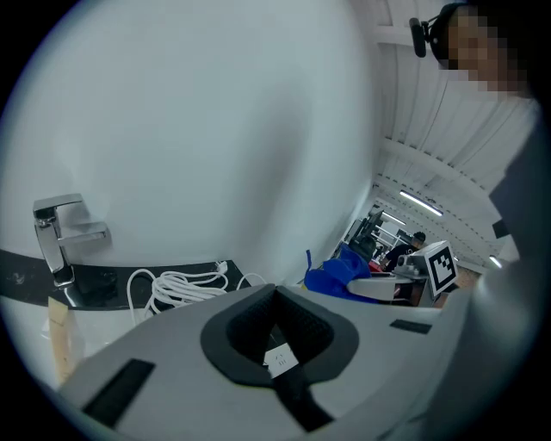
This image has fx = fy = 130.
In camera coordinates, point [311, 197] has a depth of 39.8 in.
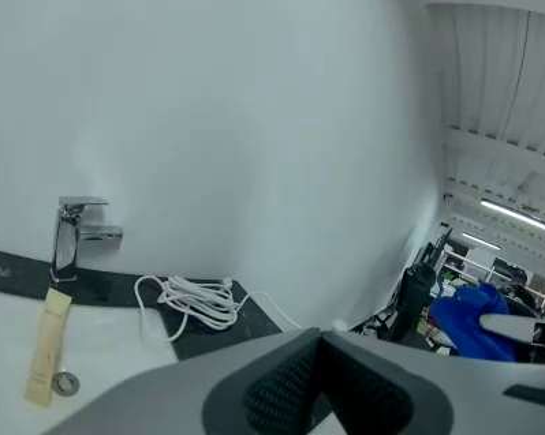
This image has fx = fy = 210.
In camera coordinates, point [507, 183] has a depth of 96.1 in.
